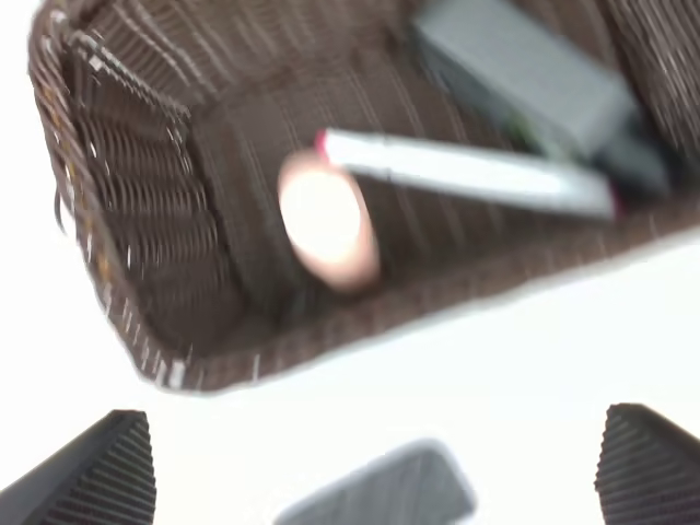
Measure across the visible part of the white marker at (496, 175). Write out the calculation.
Actual size ≈ 14.9 cm
Edges: (315, 143), (614, 197)
Apparent size = √((614 − 315)² + (197 − 143)²) = 304 px
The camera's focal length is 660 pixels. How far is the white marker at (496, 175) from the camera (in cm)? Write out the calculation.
Distance = focal length × actual size / apparent size = 660 × 14.9 / 304 = 32.3 cm
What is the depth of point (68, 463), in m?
0.098
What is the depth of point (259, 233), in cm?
35.0
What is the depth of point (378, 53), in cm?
34.9
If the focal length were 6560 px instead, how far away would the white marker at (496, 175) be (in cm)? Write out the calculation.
Distance = focal length × actual size / apparent size = 6560 × 14.9 / 304 = 321.5 cm
